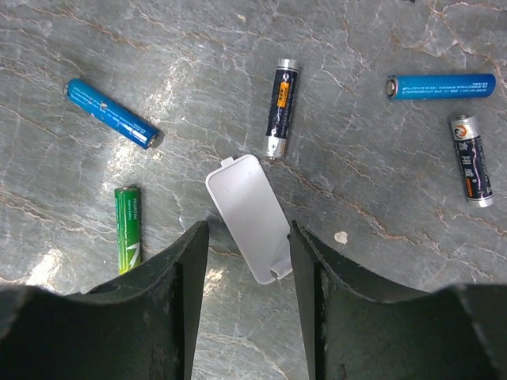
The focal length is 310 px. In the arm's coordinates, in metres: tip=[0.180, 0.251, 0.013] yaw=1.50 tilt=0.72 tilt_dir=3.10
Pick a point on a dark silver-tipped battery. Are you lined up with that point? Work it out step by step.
Dark silver-tipped battery: at (287, 67)
Spot straight below the gripper: (247, 225)
Offset right in the image ≈ 0.018 m
Offset up in the image ≈ 0.072 m
Image right, in the arm's axes = (cos(yaw), sin(yaw)) = (cos(1.50), sin(1.50)) = (0.071, 0.997)
Image up, in the arm's axes = (-sin(yaw), cos(yaw)) = (-0.997, 0.071)
Move = offset right × image right + offset up × image up = 0.018 × (0.071, 0.997) + 0.072 × (-0.997, 0.071) = (-0.071, 0.023) m
Goal = tip + move = (0.180, 0.251) + (-0.071, 0.023) = (0.109, 0.274) m
Length of the move = √((-0.071)² + 0.023²) = 0.075 m
Lined up (within 0.02 m)? 0.075 ≥ 0.02, so no
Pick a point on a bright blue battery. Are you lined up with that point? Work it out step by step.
Bright blue battery: at (80, 93)
Spot straight below the gripper: (247, 225)
Offset right in the image ≈ -0.072 m
Offset up in the image ≈ 0.063 m
Image right, in the arm's axes = (cos(yaw), sin(yaw)) = (cos(1.50), sin(1.50)) = (0.071, 0.997)
Image up, in the arm's axes = (-sin(yaw), cos(yaw)) = (-0.997, 0.071)
Move = offset right × image right + offset up × image up = -0.072 × (0.071, 0.997) + 0.063 × (-0.997, 0.071) = (-0.068, -0.067) m
Goal = tip + move = (0.180, 0.251) + (-0.068, -0.067) = (0.112, 0.184) m
Length of the move = √((-0.068)² + (-0.067)²) = 0.095 m
Lined up (within 0.02 m)? 0.095 ≥ 0.02, so no
